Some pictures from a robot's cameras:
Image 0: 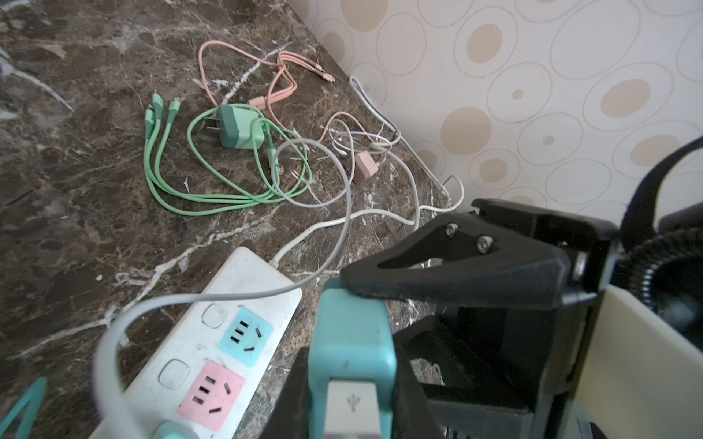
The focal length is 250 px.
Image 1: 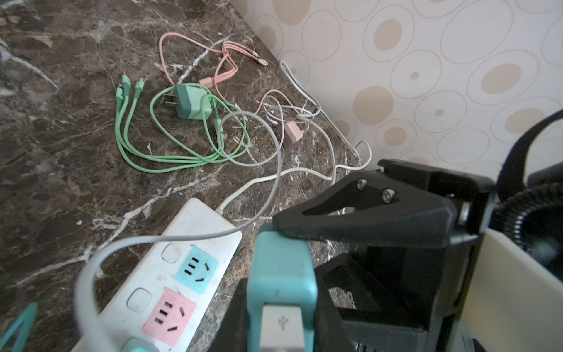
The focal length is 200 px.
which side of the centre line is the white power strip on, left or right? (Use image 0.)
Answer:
left
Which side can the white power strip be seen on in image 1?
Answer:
left
